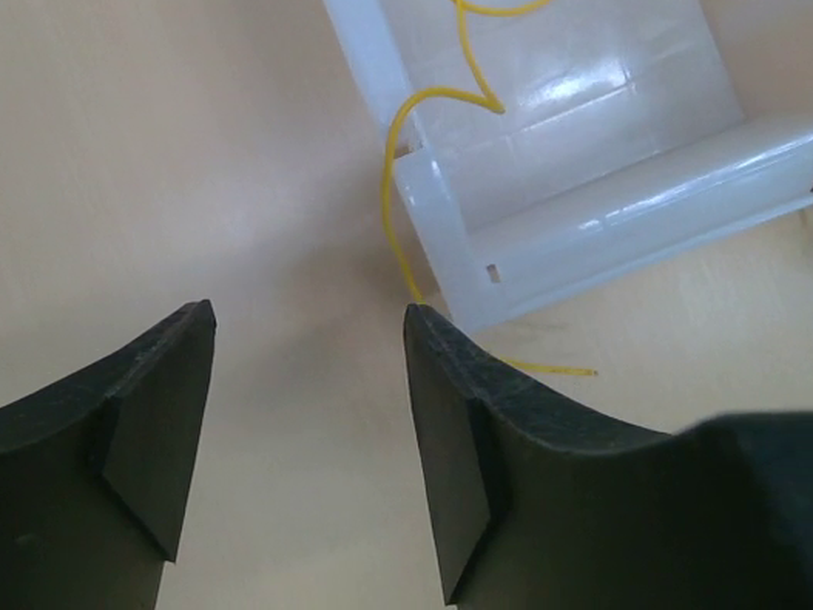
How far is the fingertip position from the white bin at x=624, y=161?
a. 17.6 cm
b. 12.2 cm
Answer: b
